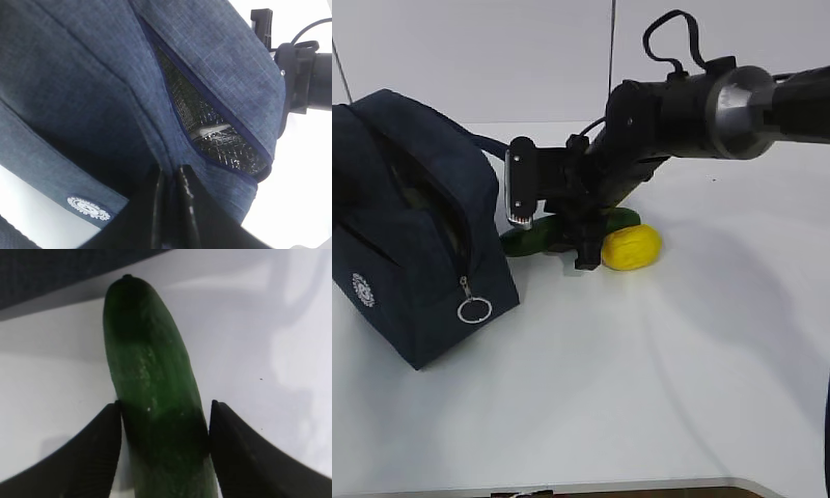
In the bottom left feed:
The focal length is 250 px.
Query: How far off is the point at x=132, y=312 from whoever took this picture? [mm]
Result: 106 millimetres
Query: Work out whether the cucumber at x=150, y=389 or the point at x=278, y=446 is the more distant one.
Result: the point at x=278, y=446
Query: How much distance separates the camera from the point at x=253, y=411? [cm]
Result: 18 centimetres
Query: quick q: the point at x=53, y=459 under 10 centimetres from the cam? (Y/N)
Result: Y
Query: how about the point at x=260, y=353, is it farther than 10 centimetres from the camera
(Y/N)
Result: Y
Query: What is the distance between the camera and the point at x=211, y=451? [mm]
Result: 115 millimetres
